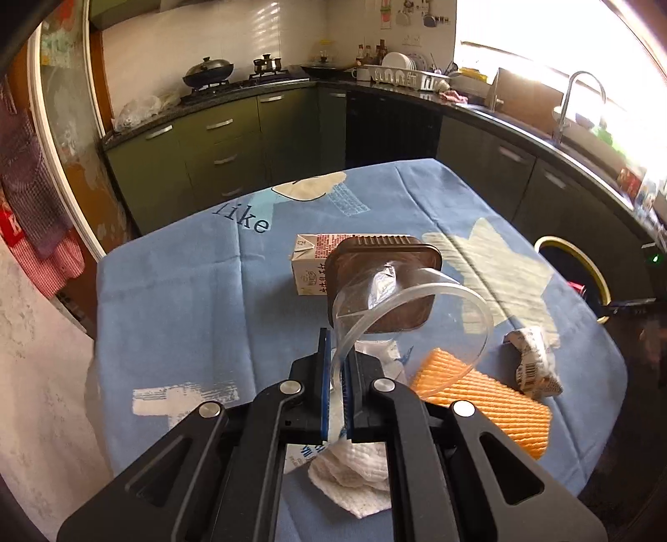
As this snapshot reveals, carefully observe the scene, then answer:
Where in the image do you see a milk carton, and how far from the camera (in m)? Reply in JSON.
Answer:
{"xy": [311, 267], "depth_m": 0.231}

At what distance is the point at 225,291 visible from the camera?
0.262m

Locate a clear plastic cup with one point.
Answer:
(417,325)

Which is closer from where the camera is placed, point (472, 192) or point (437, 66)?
point (472, 192)

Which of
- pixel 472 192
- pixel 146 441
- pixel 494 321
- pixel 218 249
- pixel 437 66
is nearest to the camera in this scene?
pixel 146 441

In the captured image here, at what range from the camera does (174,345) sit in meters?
0.216

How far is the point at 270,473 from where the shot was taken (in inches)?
1.73

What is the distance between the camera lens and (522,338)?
0.190 metres

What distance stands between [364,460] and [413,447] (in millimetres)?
120

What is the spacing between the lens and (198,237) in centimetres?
30.6

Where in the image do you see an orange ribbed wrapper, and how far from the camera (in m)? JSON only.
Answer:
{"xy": [492, 400], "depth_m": 0.152}

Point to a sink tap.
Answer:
(565, 105)

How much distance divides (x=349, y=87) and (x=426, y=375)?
1396mm

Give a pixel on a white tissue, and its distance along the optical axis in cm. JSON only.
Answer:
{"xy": [354, 471], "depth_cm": 13.5}

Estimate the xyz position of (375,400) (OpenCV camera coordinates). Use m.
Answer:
(0.014, 0.039, 0.073)

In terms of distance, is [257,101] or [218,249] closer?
[218,249]

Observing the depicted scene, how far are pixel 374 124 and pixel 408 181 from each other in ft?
3.019

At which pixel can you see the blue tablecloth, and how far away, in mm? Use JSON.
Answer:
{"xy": [175, 300], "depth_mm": 250}

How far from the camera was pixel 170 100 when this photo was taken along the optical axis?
1.087 meters

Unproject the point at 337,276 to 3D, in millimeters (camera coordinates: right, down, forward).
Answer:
(4, 1, 155)

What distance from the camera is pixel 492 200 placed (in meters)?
0.800

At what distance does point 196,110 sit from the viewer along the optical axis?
0.992 meters

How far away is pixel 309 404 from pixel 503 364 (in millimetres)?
223
